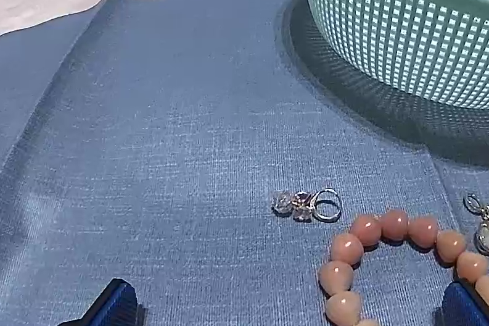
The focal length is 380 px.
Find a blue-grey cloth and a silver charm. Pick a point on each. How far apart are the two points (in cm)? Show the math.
Blue-grey cloth: pixel (129, 137), depth ≈ 16.8 cm
Silver charm: pixel (300, 204), depth ≈ 15.0 cm
Offset across the image ≈ 8.5 cm
Depth offset = 16.8 - 15.0 = 1.8 cm
Distance = sqrt(offset across the image^2 + depth offset^2) = sqrt(8.5^2 + 1.8^2) = 8.7 cm
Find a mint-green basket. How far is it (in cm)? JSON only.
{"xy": [441, 8], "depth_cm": 12.7}
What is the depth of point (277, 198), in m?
0.152
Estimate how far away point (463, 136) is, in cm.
18.0
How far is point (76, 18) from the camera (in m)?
0.259
